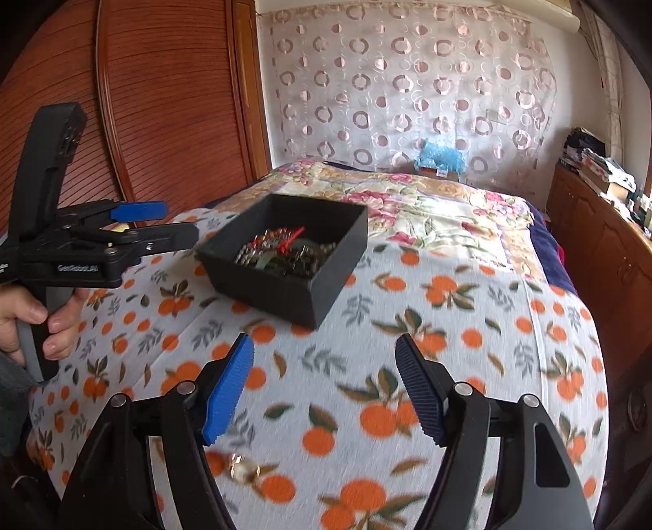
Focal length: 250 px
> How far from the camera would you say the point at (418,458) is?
Around 4.7 in.
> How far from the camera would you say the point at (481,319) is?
Around 7.7 in.
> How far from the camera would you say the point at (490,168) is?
Around 57.2 in.
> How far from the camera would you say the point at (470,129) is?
Around 54.6 in.
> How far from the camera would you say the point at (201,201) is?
Around 40.3 in.
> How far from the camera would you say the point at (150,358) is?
Around 7.4 in.
